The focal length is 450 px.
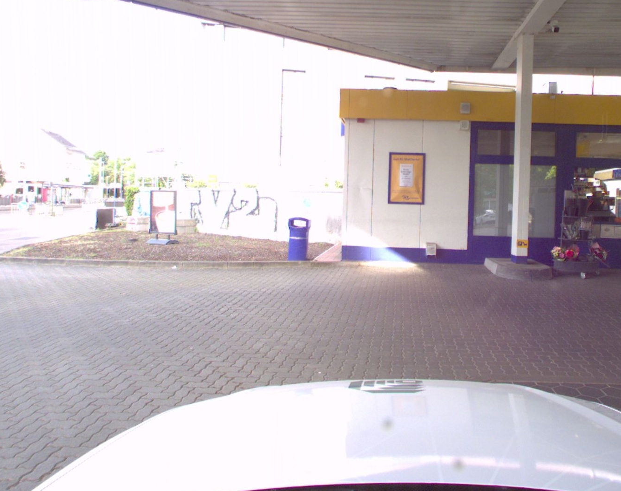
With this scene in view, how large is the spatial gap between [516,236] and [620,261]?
2.60 meters

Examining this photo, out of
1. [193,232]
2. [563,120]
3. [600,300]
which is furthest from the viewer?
[193,232]

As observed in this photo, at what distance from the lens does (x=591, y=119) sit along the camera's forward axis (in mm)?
8196

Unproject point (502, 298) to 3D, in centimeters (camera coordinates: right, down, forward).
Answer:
(283, 77, 634)

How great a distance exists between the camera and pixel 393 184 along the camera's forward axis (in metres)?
9.12

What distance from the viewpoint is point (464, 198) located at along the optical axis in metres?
8.89

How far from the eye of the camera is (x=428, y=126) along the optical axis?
29.1 ft

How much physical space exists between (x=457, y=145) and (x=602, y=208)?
521 cm

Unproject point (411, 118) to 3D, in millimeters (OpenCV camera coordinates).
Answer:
(2088, -2553, 8856)

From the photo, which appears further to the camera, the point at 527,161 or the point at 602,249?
the point at 527,161

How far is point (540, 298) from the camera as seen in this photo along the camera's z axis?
6.27 m

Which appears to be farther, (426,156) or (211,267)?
(211,267)

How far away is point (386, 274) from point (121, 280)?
494 centimetres

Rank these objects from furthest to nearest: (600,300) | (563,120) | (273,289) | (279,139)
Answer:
1. (279,139)
2. (563,120)
3. (273,289)
4. (600,300)

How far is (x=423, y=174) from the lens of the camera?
9014 millimetres

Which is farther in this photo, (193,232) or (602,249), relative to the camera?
(193,232)

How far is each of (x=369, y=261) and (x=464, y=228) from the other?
2081 millimetres

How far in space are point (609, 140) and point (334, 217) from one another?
7.99 meters

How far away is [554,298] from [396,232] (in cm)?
362

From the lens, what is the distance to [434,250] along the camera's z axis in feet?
29.4

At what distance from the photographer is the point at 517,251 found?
7.91 metres

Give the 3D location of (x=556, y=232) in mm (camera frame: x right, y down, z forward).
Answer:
(5040, -239, 8592)

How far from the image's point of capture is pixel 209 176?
3839 centimetres
